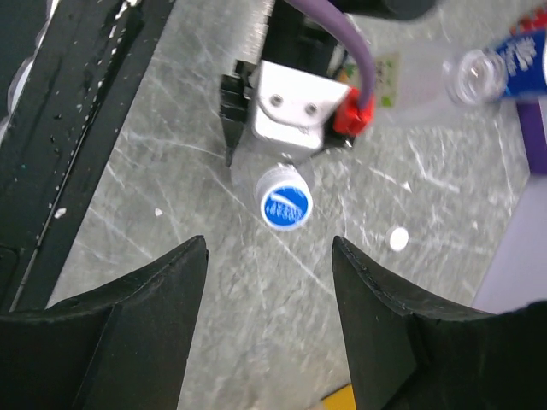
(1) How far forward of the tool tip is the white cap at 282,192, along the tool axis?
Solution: 38 mm
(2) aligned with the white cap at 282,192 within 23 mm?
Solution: yep
